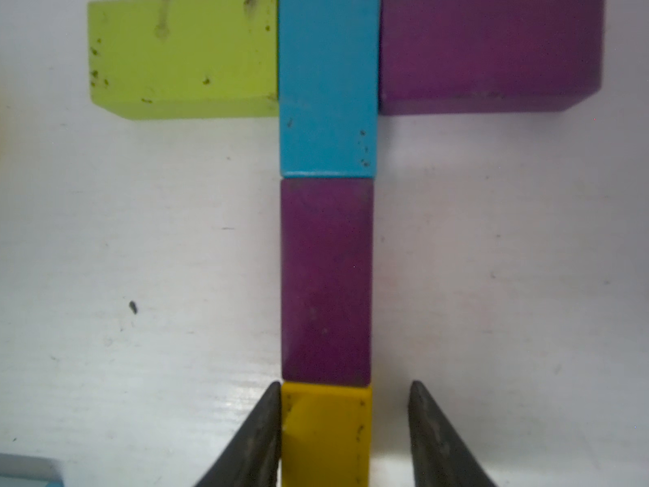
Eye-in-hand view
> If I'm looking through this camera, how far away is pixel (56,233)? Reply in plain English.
The depth is 0.108 meters.
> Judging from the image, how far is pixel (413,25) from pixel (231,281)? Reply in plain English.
Just about 0.094 meters.
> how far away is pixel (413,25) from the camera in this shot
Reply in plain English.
0.074 meters or so.
